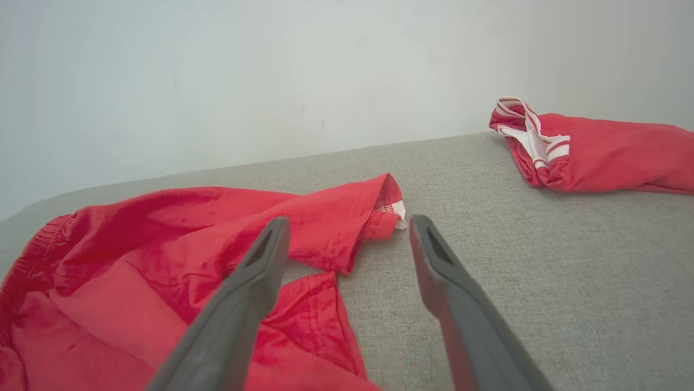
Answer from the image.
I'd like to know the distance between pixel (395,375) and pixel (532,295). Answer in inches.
4.0 in
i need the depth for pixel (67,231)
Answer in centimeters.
25.7 cm
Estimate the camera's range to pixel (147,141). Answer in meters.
0.675 m
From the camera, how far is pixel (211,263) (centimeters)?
20.8 cm
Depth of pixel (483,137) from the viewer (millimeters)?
422 mm
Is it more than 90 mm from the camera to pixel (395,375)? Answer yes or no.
Yes
